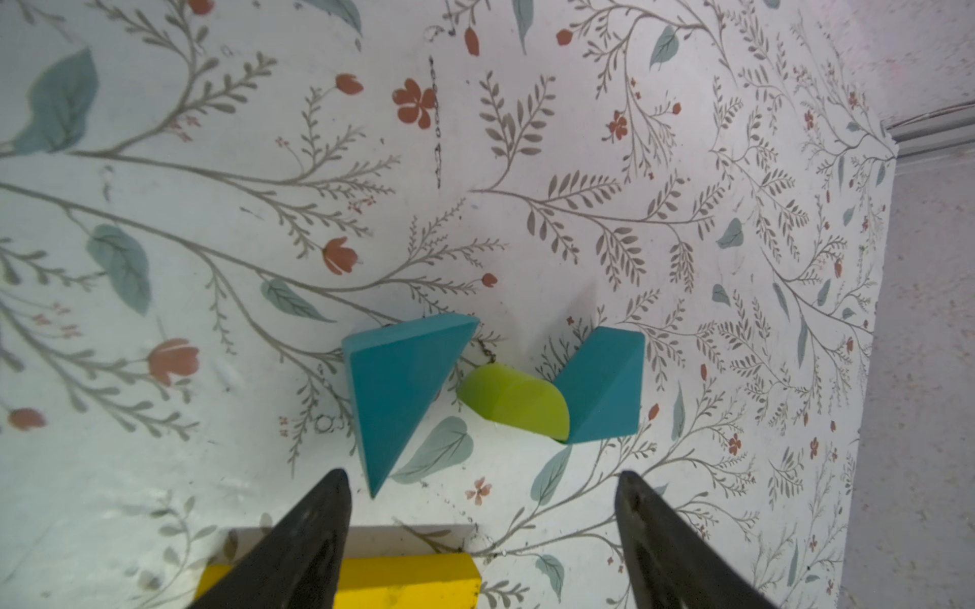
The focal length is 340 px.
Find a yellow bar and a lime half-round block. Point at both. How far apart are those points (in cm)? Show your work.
Yellow bar: at (407, 579), depth ≈ 11.8 cm
Lime half-round block: at (514, 402), depth ≈ 11.6 cm
Gap in the image plane ≈ 6.9 cm
Depth gap = 11.8 - 11.6 = 0.2 cm
Straight-line distance = √(gap in the image plane² + depth gap²) = √(6.9² + 0.2²) = 6.9 cm
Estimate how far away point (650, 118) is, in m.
0.190
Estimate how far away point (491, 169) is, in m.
0.144
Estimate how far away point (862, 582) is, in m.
0.344
